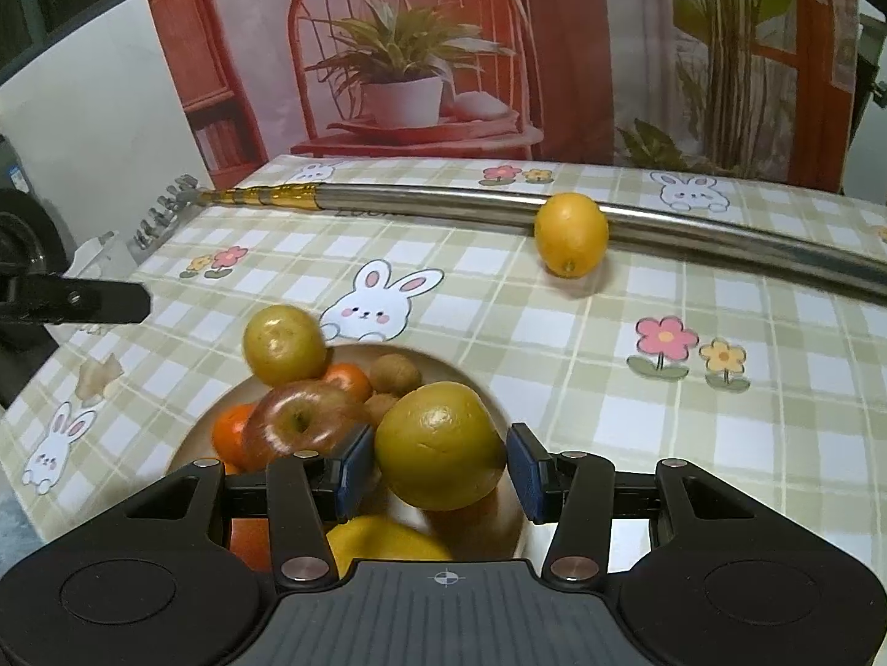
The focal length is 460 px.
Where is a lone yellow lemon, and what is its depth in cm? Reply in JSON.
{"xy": [570, 233], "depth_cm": 29.9}
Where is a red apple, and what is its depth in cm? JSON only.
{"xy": [299, 423], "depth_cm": 16.7}
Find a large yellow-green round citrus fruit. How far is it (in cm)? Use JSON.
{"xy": [438, 446], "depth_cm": 12.1}
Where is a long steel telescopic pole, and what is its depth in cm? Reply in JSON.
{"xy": [738, 241], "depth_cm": 29.0}
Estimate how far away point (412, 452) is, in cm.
12.2
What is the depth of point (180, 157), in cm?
110.3
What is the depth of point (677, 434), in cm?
21.8
